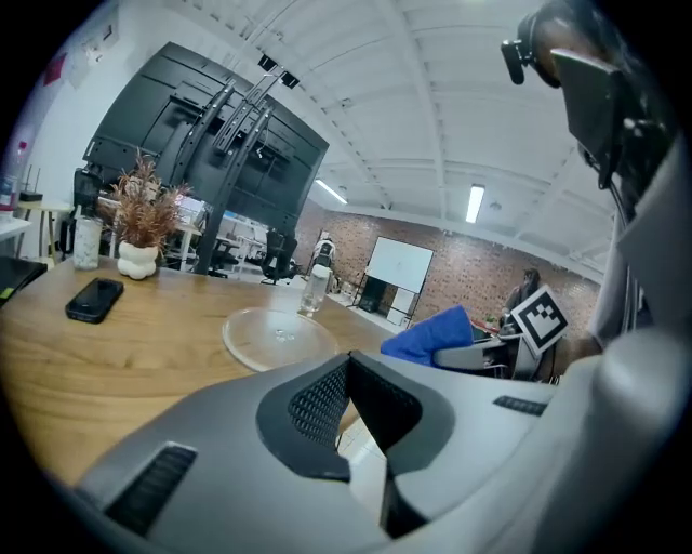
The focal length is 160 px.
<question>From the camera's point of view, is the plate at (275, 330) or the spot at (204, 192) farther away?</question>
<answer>The spot at (204, 192).</answer>
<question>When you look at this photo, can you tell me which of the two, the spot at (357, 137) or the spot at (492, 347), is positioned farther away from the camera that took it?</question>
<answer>The spot at (357, 137), it's more distant.</answer>
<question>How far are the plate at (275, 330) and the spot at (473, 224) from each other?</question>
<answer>About 4.06 m apart.</answer>
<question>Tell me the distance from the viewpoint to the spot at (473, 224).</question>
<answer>2.93 m.</answer>
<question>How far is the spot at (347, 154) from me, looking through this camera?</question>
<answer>Depth: 2.33 m.</answer>
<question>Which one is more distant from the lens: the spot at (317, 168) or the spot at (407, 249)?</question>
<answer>It's the spot at (407, 249).</answer>
